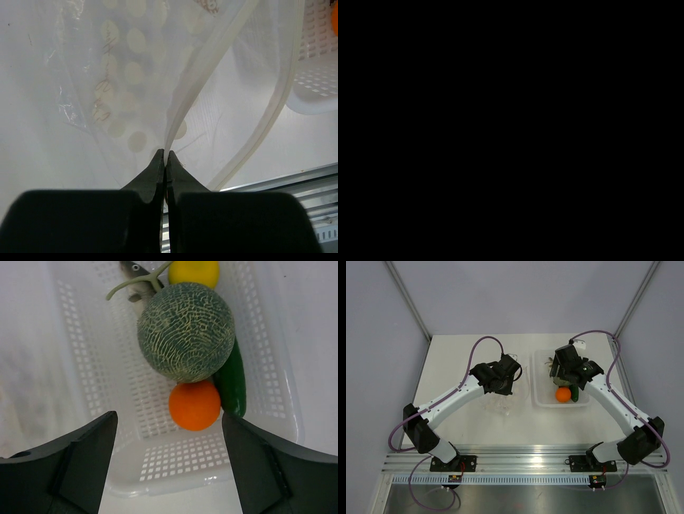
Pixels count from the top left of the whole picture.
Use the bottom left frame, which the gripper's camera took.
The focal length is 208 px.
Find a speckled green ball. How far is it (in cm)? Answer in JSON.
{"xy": [186, 331], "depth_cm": 20.5}
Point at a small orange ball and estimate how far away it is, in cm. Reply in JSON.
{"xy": [194, 405], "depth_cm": 26.8}
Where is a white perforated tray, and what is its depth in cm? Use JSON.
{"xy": [79, 366], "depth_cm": 26.8}
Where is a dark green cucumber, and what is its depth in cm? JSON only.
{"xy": [235, 385], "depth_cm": 29.1}
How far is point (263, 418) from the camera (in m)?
0.294
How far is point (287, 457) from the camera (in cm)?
6.9
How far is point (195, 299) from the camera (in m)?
0.205
